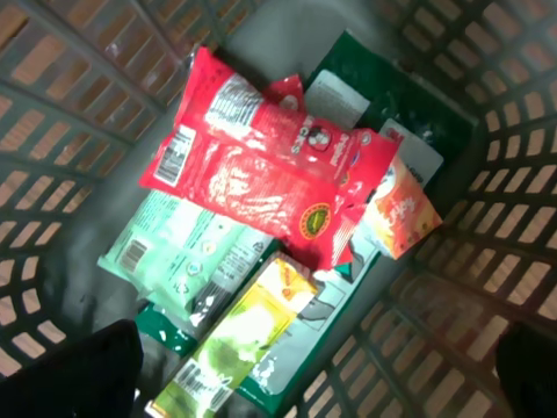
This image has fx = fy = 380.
<question>Straight-line distance, pixel (212,50) to pixel (412,341)? Use m.</question>
<answer>0.255</answer>
<question>Straight-line distance, pixel (357,218) to pixel (183,60)? Use m.</question>
<answer>0.171</answer>
<question>Straight-line distance, pixel (385,207) to pixel (199,187)? Use m.</question>
<answer>0.140</answer>
<question>What's the range from the camera to pixel (183,60)? Use m.</question>
<answer>0.275</answer>
<question>0.14 metres — is pixel (357,218) closer than that to the camera?</question>
<answer>no</answer>
